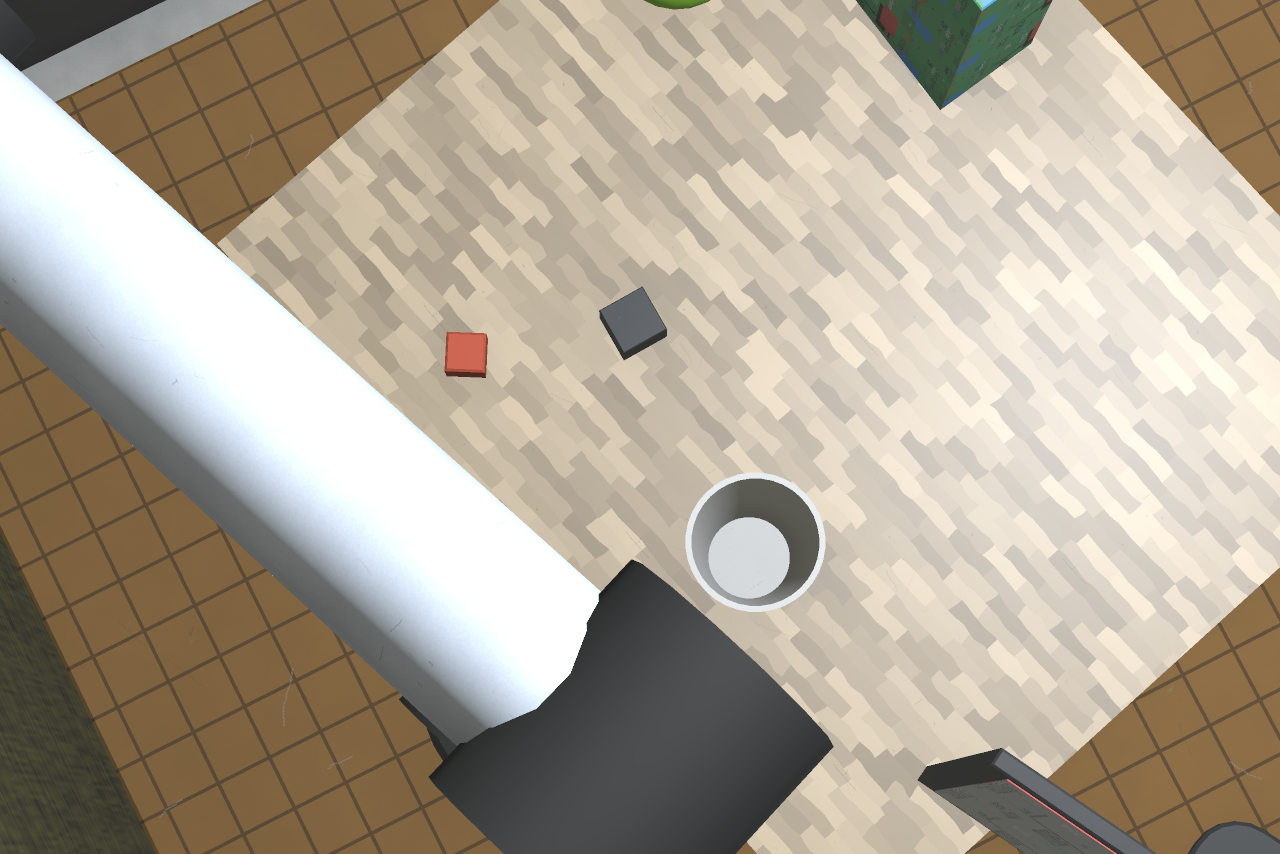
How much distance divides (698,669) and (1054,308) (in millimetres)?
779

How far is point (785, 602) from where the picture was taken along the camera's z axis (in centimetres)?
155.6

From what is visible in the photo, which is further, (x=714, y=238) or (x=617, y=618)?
(x=714, y=238)

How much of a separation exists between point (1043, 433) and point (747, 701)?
75.7 cm

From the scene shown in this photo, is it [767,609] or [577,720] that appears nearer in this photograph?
[577,720]

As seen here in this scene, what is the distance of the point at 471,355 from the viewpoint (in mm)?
1645

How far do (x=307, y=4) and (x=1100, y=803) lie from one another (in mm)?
601

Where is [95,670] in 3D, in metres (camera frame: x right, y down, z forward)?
(-0.286, 0.128, 1.646)

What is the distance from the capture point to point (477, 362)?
1.644 meters

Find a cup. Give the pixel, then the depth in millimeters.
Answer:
(755, 542), 1649 millimeters

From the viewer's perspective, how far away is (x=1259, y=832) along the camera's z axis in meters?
1.626

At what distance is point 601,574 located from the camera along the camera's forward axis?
1651mm

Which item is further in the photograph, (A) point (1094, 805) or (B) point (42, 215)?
(A) point (1094, 805)

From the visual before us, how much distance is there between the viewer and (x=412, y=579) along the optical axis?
95.6cm

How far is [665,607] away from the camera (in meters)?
0.939

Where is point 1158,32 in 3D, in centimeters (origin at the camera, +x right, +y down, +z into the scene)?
(28.0, -21.3, 169.1)

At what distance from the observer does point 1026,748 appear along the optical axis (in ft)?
5.378

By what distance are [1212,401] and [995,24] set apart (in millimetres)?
254
